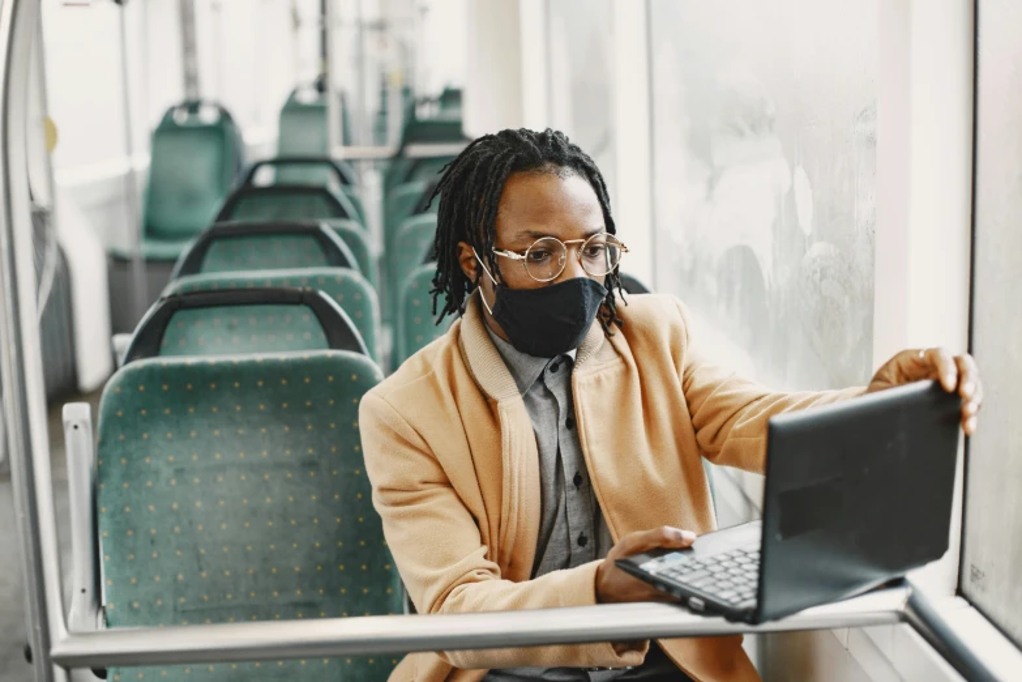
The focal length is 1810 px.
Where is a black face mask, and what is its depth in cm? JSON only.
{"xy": [548, 315], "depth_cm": 213.6}
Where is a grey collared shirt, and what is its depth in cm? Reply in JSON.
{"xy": [560, 494], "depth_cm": 220.5}
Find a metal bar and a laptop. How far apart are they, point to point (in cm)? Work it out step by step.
Metal bar: at (444, 633), depth: about 170.0 cm
Laptop: at (829, 510), depth: about 161.7 cm
Offset in the image plane: about 36.9 cm
Depth offset = 170.0 - 161.7 = 8.3 cm
Straight-line distance = sqrt(offset in the image plane^2 + depth offset^2) = sqrt(36.9^2 + 8.3^2) = 37.8 cm
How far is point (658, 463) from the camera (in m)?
2.224
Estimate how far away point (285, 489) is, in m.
2.466
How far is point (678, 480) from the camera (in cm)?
222.8
